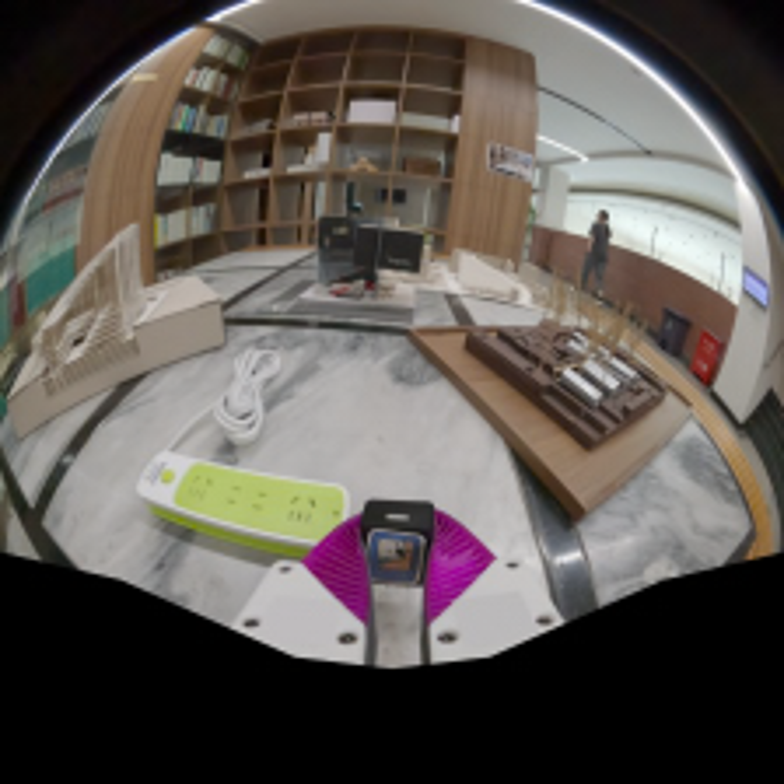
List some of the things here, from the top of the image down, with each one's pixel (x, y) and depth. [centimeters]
1. black box: [334, 232], 75.2 cm
2. white architectural model: [481, 278], 101.8 cm
3. brown wooden tray: [579, 477], 29.2 cm
4. green white power strip: [281, 516], 20.5 cm

